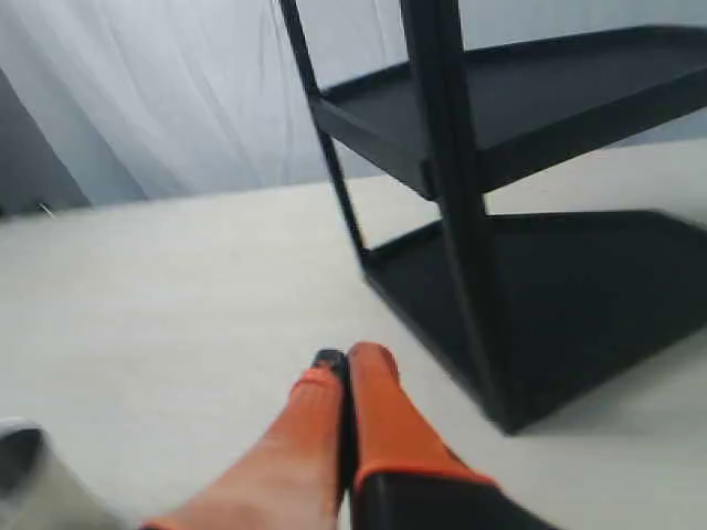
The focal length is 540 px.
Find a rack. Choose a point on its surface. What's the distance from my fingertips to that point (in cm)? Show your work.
Where the fingertips would meet: pixel (349, 387), depth ≈ 12.0 cm
Rack: pixel (486, 220), depth ≈ 26.7 cm
Ahead = object depth − fingertip depth = 26.7 − 12.0 = 14.7 cm
Right of the fingertips ≈ 6.7 cm
Down from the fingertips ≈ -4.3 cm
Distance = √(ahead² + right² + down²) = √(14.7² + 6.7² + (-4.3)²) = 16.7 cm
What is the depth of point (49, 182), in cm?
99.9
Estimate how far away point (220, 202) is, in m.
0.788
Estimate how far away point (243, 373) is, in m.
0.451
